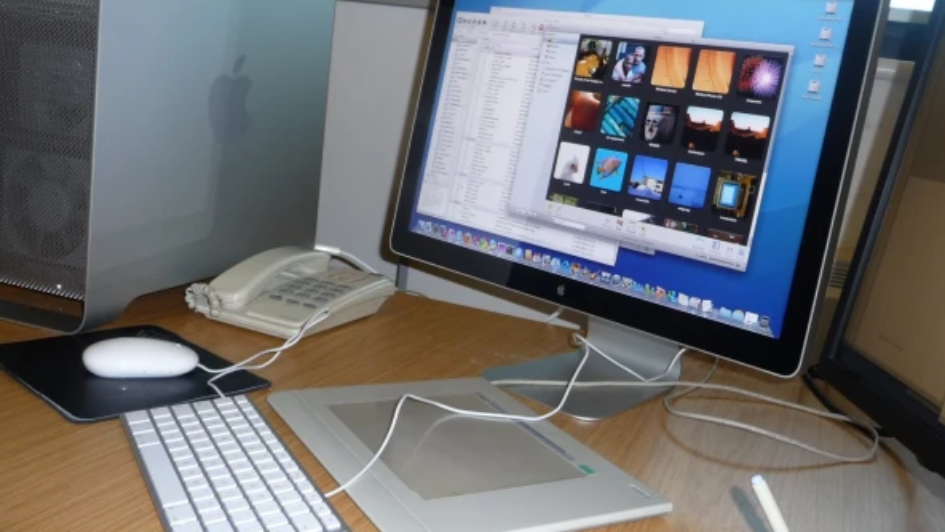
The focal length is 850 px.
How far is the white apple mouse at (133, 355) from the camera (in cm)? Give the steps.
Opposite edges: (82, 358), (199, 358)
Real span parallel to the image plane ≈ 10.2 cm
Span in pixels = 199 − 82 = 117 px
Distance from the camera = focal length × real span / span in pixels = 850 × 10.2 / 117 = 74.1 cm
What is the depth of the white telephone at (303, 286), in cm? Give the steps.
Opposite edges: (185, 292), (394, 292)
Real span parallel to the image plane ≈ 24.1 cm
Span in pixels = 394 − 185 = 209 px
Distance from the camera = focal length × real span / span in pixels = 850 × 24.1 / 209 = 98.0 cm
